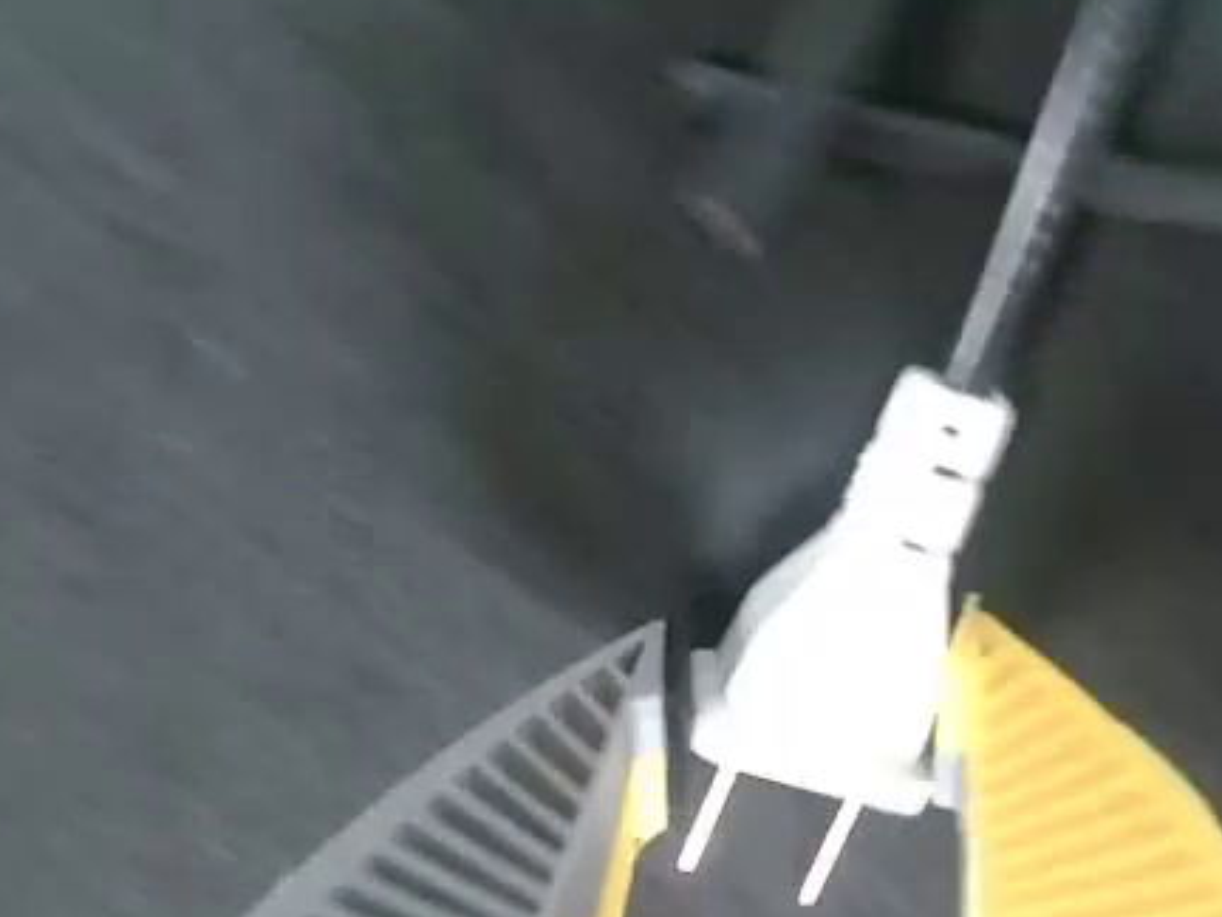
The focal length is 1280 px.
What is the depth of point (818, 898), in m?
0.13
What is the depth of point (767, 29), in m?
0.09
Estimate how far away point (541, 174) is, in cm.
9.6
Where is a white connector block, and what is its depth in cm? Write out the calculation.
Position in the image: (821, 689)
Edges: (742, 608), (944, 653)
Apparent span = √((944 - 742)² + (653 - 608)²) = 207 px
Physical span ≈ 1.7 cm
Distance = focal length × physical span / apparent span = 1280 × 1.7 / 207 = 10.5 cm
